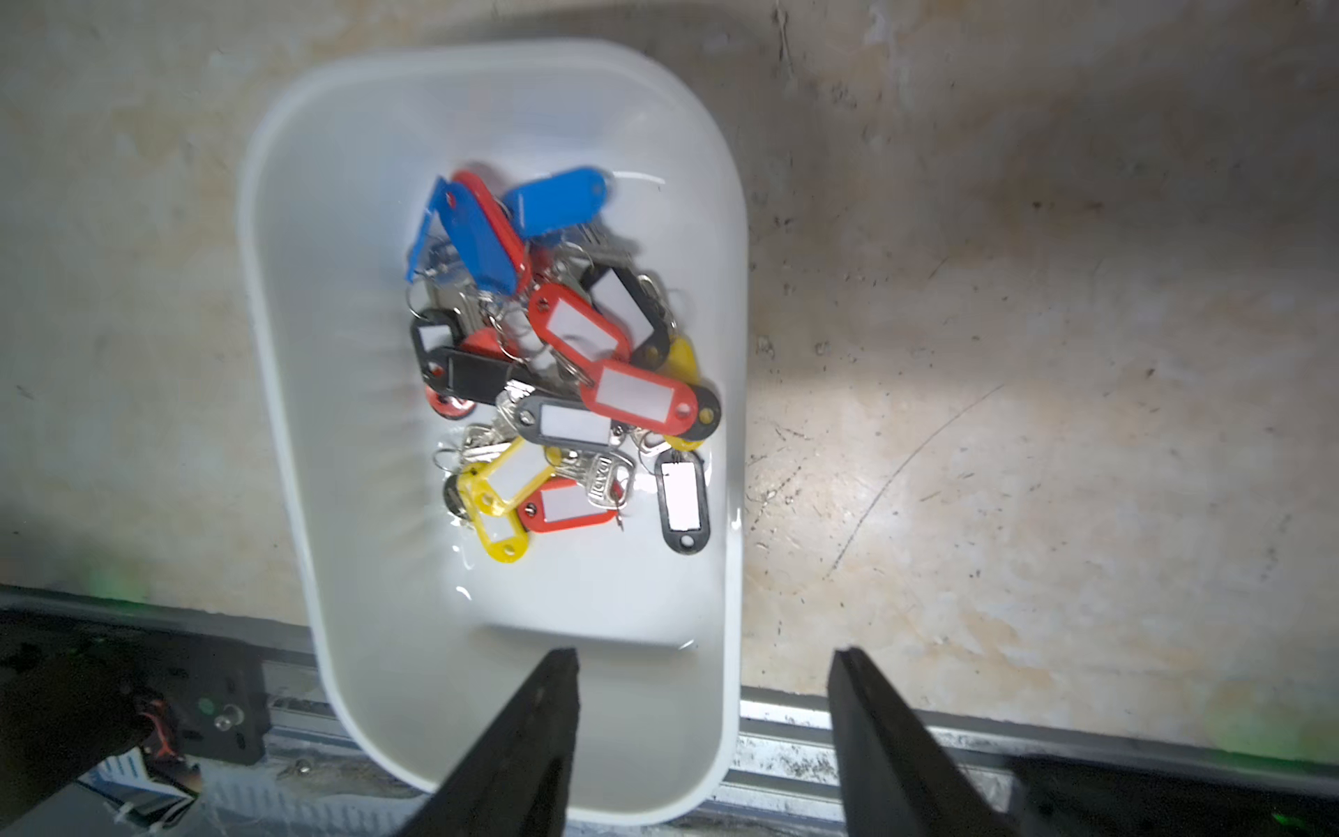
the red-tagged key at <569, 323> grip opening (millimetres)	22
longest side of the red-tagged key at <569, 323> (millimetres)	41
